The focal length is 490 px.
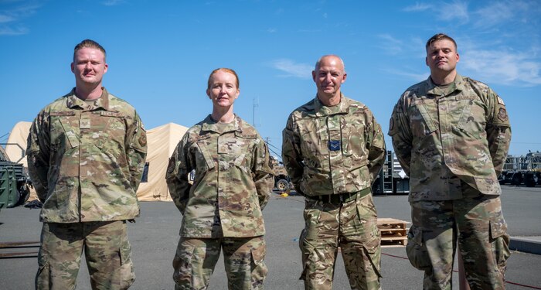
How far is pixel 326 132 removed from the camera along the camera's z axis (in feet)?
12.9

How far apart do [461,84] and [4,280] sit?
5681 millimetres

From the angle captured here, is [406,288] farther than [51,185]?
Yes

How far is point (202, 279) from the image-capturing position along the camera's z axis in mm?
3586

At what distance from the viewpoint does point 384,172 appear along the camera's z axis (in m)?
24.8

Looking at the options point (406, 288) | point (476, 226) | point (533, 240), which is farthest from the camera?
point (533, 240)

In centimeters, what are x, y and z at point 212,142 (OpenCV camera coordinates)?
(-46, -2, 388)

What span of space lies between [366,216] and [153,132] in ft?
74.2

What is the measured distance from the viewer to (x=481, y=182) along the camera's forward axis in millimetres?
3656

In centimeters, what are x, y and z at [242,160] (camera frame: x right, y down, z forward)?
(-22, 12, 386)

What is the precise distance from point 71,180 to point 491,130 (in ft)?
10.7

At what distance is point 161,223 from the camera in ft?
42.1

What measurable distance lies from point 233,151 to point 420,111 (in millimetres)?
1522

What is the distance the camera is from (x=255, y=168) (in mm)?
4016

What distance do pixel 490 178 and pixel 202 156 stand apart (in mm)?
2219

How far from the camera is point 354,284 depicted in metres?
3.75

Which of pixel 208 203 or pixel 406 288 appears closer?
pixel 208 203

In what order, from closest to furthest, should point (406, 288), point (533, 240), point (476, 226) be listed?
point (476, 226), point (406, 288), point (533, 240)

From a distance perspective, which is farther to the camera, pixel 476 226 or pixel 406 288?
pixel 406 288

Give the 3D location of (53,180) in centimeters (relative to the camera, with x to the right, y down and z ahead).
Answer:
(-160, 26, 360)

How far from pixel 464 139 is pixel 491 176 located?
0.34 metres

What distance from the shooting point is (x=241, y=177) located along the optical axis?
3.82 meters

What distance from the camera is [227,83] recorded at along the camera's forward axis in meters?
3.85
